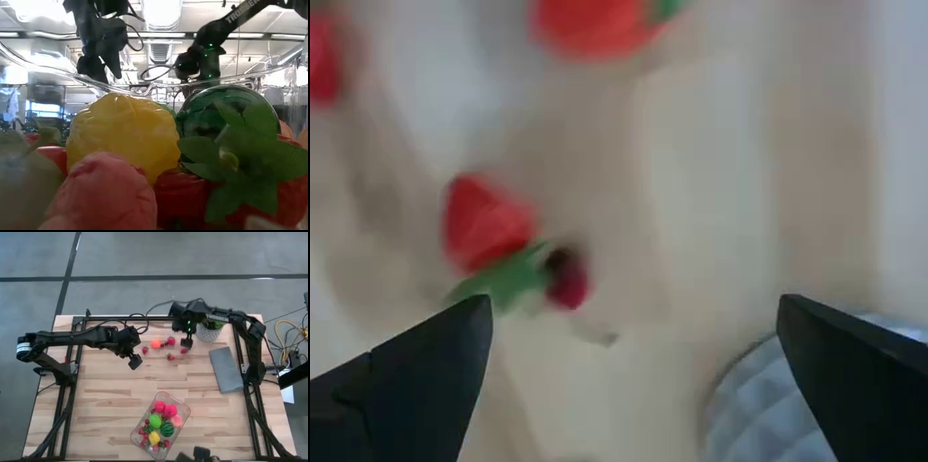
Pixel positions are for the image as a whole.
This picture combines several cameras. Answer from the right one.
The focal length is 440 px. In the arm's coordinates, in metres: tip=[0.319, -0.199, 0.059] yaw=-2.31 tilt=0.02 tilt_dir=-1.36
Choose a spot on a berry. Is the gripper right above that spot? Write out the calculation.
Berry: at (488, 228)
Spot straight below the gripper: (631, 227)
Offset right in the image ≈ -0.049 m
Offset up in the image ≈ 0.008 m
Image right, in the arm's axes = (cos(yaw), sin(yaw)) = (cos(-2.31), sin(-2.31)) = (-0.674, -0.739)
Image up, in the arm's axes = (-sin(yaw), cos(yaw)) = (0.739, -0.674)
Move = offset right · image right + offset up · image up = -0.049 · (-0.674, -0.739) + 0.008 · (0.739, -0.674) = (0.039, 0.031) m
New position = tip + move = (0.319, -0.199) + (0.039, 0.031) = (0.358, -0.168) m
Distance to move = √(0.039² + 0.031²) = 0.050 m
Lined up (within 0.02 m)? 0.050 ≥ 0.02, so no
